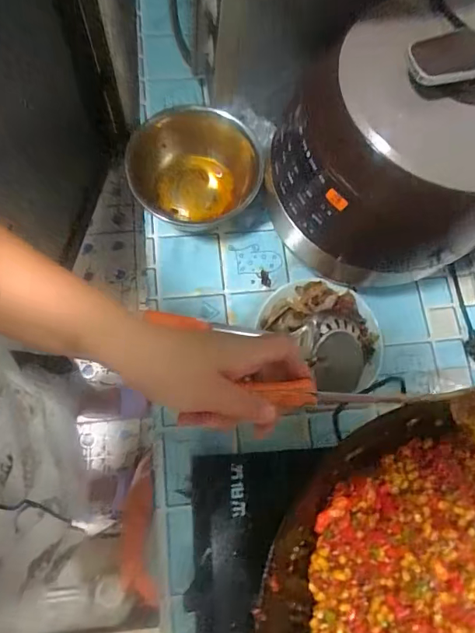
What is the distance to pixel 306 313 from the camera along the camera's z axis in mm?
628

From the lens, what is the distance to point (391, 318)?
68.6 centimetres

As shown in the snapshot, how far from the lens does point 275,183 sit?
1.859 ft

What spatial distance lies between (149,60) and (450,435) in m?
0.76

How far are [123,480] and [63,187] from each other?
87.8 cm

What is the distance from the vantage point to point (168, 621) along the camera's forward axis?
561 millimetres

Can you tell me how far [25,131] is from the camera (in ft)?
2.02

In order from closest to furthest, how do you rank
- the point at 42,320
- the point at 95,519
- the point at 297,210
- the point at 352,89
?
the point at 42,320, the point at 352,89, the point at 297,210, the point at 95,519

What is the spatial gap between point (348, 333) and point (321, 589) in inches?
11.66

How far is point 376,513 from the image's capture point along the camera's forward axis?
440 mm

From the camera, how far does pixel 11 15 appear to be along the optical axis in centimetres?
48.4

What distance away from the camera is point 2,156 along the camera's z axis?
64.7cm

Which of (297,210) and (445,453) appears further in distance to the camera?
(297,210)

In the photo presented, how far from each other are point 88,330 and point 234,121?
1.548ft

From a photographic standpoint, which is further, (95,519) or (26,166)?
(95,519)

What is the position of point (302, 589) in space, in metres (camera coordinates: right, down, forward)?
(0.061, 0.259, 0.450)

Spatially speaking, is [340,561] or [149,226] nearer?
[340,561]

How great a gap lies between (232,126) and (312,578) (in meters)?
0.57

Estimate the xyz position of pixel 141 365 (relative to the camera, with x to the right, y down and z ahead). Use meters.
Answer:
(-0.061, 0.031, 0.287)

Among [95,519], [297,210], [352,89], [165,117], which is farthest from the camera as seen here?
[95,519]

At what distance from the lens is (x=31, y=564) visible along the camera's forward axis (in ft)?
1.28

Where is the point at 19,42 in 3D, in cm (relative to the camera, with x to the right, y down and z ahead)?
(-26.0, -32.7, 50.6)

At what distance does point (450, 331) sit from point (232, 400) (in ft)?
1.68
